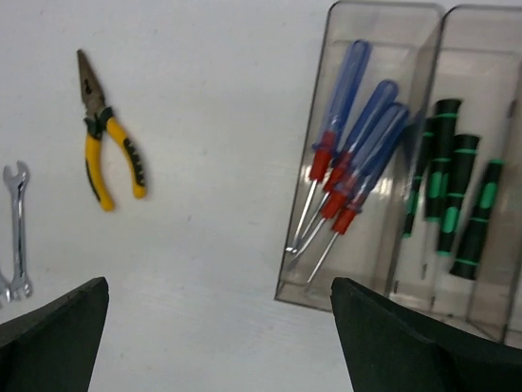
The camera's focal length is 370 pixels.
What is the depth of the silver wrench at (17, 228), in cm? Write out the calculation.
Physical span: about 13.6 cm
Opposite edges: (16, 175), (19, 299)
Span in pixels = sqrt((19 - 16)^2 + (299 - 175)^2) = 124 px
Depth = focal length * physical span / span in pixels = 370 * 13.6 / 124 = 40.6 cm
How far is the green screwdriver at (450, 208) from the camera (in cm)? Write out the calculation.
Physical span: about 13.1 cm
Opposite edges: (431, 292), (468, 135)
Span in pixels = sqrt((468 - 431)^2 + (292 - 135)^2) = 161 px
Depth = focal length * physical span / span in pixels = 370 * 13.1 / 161 = 30.1 cm
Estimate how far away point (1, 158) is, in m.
0.405
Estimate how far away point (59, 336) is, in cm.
10.5
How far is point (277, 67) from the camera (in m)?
0.337
